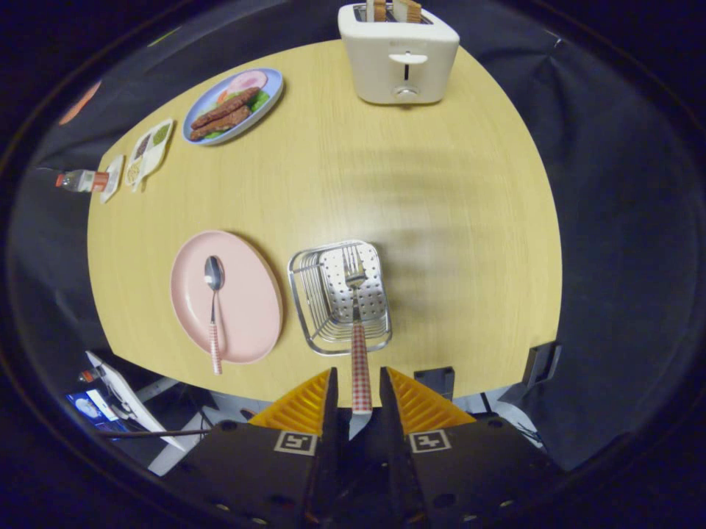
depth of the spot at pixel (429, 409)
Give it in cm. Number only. 8.1
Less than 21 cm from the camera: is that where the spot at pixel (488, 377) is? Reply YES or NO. NO
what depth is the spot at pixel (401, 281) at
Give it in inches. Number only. 11.2
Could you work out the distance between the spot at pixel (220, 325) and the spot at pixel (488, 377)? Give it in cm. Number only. 42.6
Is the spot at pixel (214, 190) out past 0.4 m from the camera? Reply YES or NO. NO
